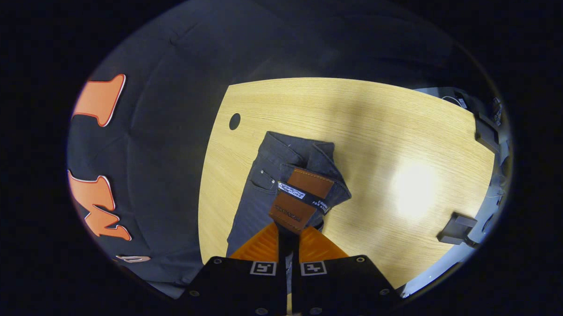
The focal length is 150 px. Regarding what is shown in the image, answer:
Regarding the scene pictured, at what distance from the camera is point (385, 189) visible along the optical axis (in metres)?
0.182

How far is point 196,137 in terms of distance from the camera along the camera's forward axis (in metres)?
0.449

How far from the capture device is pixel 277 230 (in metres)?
0.119

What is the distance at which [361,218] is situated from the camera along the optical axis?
0.646 feet

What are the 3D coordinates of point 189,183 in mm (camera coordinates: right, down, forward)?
(-352, 109, 486)

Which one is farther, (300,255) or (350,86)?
(350,86)

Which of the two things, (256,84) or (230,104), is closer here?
(256,84)

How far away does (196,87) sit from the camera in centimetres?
36.2

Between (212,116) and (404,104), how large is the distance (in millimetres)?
542

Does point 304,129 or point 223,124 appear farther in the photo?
point 223,124

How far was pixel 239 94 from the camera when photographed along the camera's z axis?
41.9 centimetres

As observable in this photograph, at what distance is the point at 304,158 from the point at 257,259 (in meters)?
0.214

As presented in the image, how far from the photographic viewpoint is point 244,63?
1.445 feet

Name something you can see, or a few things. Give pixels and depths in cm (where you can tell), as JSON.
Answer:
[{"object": "jeans", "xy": [285, 174]}, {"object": "table", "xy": [382, 141], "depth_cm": 19.3}]

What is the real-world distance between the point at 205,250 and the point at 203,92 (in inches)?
31.06

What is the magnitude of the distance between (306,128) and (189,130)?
0.380 metres

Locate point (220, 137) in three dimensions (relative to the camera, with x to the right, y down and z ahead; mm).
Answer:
(-198, -74, 448)

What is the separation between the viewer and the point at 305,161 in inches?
10.38
